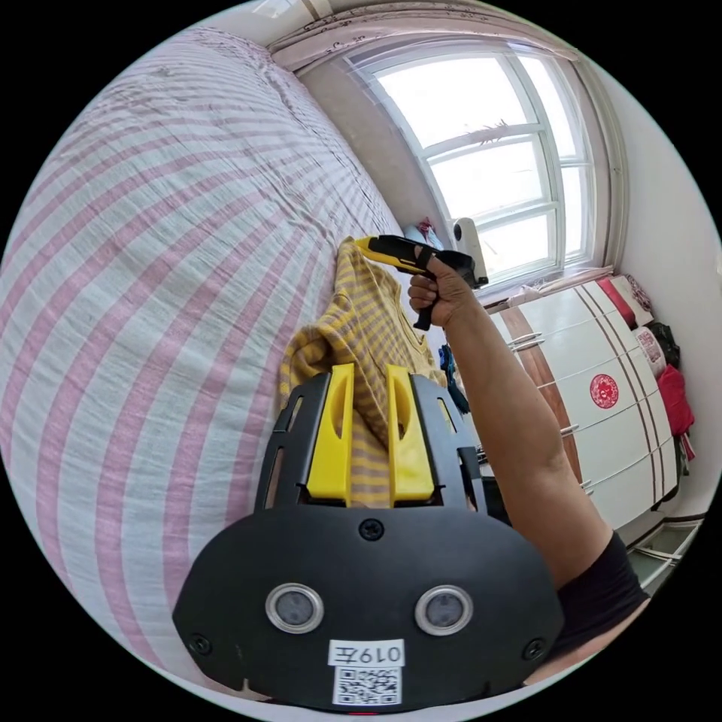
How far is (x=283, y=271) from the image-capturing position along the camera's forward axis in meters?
0.191

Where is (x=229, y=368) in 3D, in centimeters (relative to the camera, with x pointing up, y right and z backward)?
(-0.3, -8.8, -12.3)

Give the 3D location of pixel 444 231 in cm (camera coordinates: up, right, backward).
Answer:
(122.2, 73.8, -163.5)

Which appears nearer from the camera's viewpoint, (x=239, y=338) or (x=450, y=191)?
(x=239, y=338)

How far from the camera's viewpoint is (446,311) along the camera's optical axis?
0.288 meters

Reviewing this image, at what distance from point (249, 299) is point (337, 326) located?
8.2 cm

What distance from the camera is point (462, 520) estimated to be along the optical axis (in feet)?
0.149

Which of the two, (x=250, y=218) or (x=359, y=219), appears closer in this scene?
(x=250, y=218)

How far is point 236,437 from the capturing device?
113 mm

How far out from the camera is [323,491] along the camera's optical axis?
6.1cm

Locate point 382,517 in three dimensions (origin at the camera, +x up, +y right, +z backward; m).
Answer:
(-0.041, 0.005, -0.048)

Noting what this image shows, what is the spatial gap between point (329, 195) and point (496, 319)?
2.258 metres

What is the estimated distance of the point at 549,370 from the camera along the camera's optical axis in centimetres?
146.4

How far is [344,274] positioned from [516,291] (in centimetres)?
282.5

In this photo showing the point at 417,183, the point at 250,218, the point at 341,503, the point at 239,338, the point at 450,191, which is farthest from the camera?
the point at 450,191

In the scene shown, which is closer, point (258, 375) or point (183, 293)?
point (183, 293)

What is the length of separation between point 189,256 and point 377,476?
0.876 ft

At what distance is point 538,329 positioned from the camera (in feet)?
5.623

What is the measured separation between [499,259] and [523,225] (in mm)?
545

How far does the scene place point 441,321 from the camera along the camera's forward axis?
0.978 feet

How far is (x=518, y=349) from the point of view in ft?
5.658

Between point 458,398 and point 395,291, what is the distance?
0.700 m

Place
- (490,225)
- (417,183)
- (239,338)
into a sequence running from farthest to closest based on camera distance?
(490,225), (417,183), (239,338)
